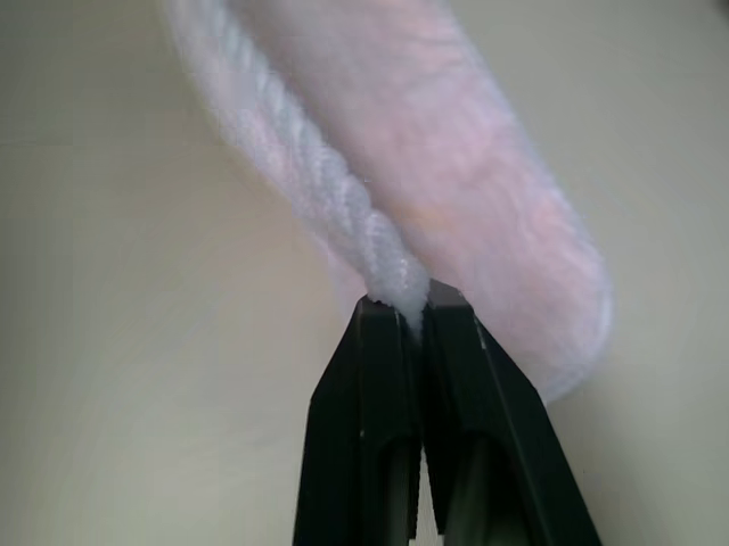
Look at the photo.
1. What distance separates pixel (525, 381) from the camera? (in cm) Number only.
6.6
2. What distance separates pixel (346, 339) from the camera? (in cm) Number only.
7.6
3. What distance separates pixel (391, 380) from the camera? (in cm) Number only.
6.4
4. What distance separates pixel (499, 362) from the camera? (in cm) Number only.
6.8
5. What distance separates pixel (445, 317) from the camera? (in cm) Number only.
7.3
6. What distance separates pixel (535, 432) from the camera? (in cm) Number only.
6.1
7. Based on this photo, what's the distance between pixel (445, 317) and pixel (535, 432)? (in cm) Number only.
2.1
